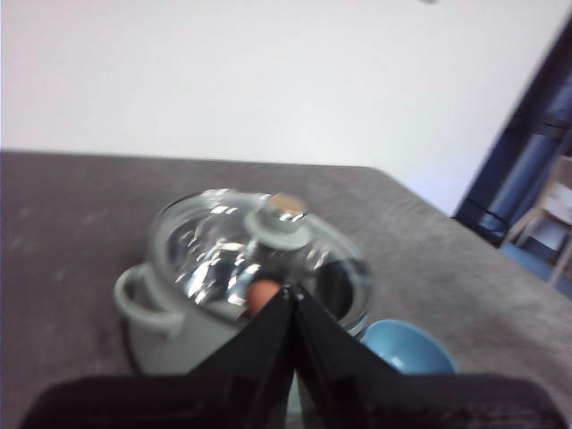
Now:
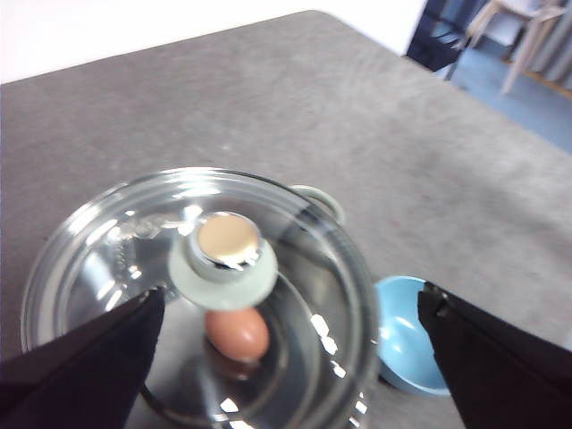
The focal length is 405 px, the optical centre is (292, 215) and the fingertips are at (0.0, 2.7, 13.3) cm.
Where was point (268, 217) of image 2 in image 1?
[315, 244]
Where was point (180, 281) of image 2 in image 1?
[251, 225]
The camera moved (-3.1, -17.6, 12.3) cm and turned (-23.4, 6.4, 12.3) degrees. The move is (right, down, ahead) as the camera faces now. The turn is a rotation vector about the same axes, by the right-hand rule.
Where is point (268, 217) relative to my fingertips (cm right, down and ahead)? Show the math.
Match in image 1: (315, 244)
Lens distortion: small
Corrected for the turn = (315, 244) rotated by (23.4, -6.4, -12.3) degrees = (257, 73)
Parallax in y = 73 - 217 = -144 px
Pixels from centre = 73 - 215 = -142 px
Depth = (focal length * move down - pixels from centre * move ahead) / parallax = (405 * (-17.6) - (-142) * 12.3) / (-144) = (-7128 - (-1746.6)) / (-144) = -5381.4 / (-144) = 37.4 cm
Right of the camera = (x - centre x) * depth / focal length = (268 - 292) * 37.4 / 405 = -2.2 cm
Down from the camera = (y - centre y) * depth / focal length = (217 - 215) * 37.4 / 405 = 0.2 cm
Offset = (right, down, depth) - fingertips = (-2.2, 0.2, 37.4) - (0.0, 2.7, 13.3) = (-2.2, -2.5, 24.1) cm
If I closed now, would that point be between the fingertips? no
